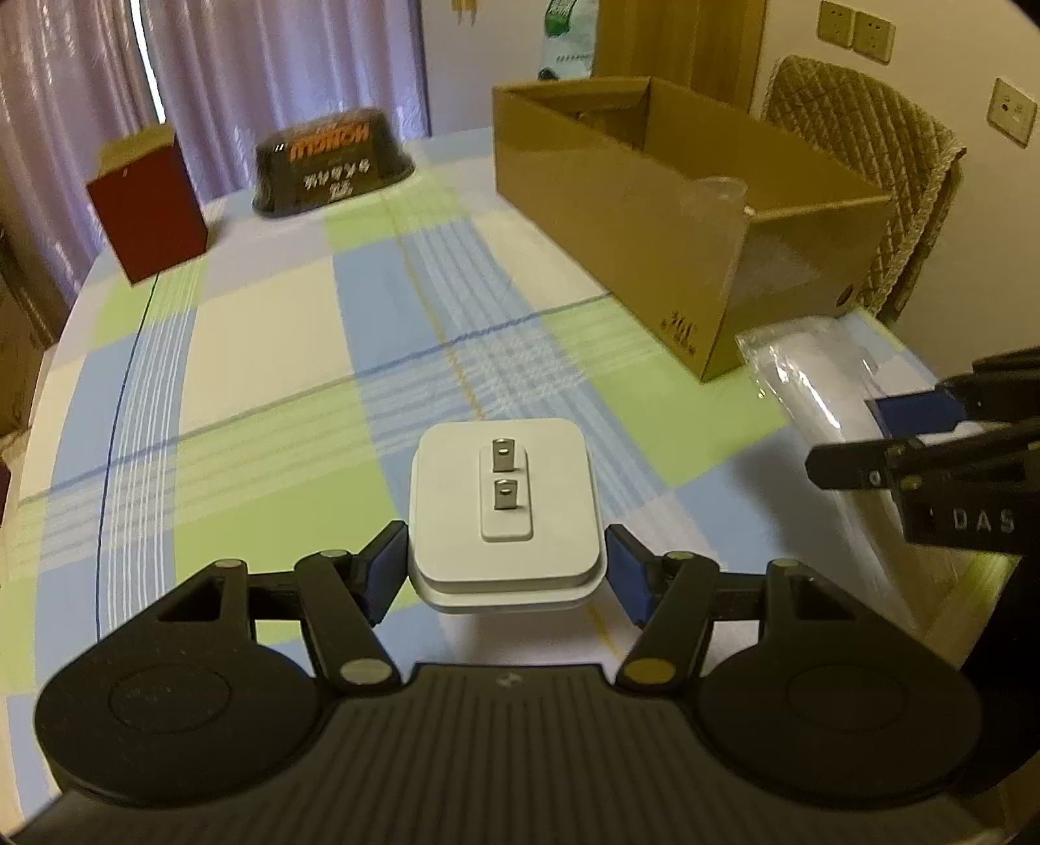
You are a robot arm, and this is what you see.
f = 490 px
If the white plug adapter and the cardboard box seen at <604, 162> were both measured, the longer would be the cardboard box.
the depth move for the cardboard box seen at <604, 162> to reach the dark bowl pack, relative to the camera, is farther
Moving the cardboard box seen at <604, 162> over to the dark bowl pack requires a horizontal shift in the frame to the left.
the on-screen vertical direction for getting the white plug adapter to the cardboard box seen at <604, 162> is up
the depth move for the dark bowl pack to reach the white plug adapter, relative to the camera, is closer
Sliding the white plug adapter over to the dark bowl pack would move it in the image in this vertical direction: up.
